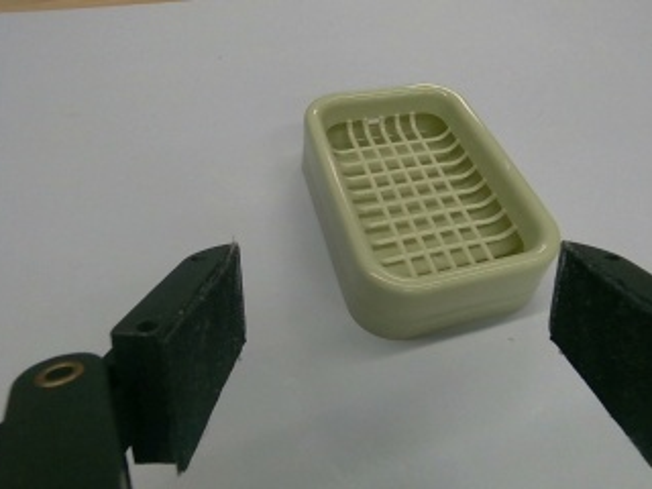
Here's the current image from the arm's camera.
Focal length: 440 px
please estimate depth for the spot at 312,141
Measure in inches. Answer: Around 8 in.
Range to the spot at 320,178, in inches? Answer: The camera is 8 in from the spot at 320,178.
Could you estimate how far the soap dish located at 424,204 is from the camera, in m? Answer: Maybe 0.20 m.
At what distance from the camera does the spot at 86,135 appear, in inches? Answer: 10 in or so.
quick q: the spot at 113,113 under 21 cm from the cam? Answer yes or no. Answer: No.
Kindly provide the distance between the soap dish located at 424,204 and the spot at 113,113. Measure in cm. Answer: Close to 19 cm.
